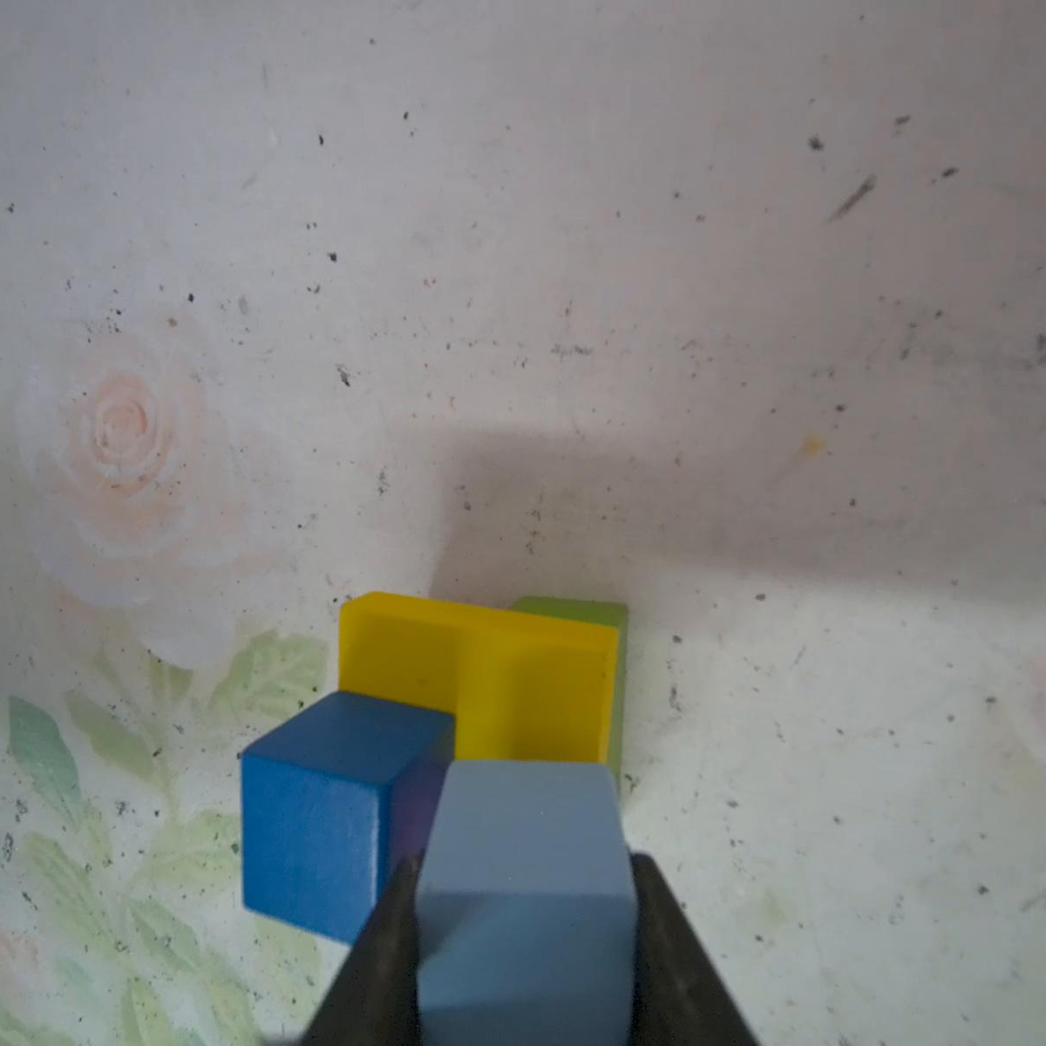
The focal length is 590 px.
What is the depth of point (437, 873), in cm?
8.2
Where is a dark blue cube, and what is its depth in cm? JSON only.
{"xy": [341, 775], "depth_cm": 9.9}
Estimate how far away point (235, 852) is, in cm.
20.9
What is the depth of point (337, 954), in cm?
20.2
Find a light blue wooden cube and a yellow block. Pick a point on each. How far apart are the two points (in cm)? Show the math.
Light blue wooden cube: at (526, 906), depth: about 7.8 cm
Yellow block: at (520, 673), depth: about 11.9 cm
Gap across the image: about 2.1 cm
Depth gap = 11.9 - 7.8 = 4.1 cm
Distance = sqrt(gap across the image^2 + depth gap^2) = sqrt(2.1^2 + 4.1^2) = 4.6 cm
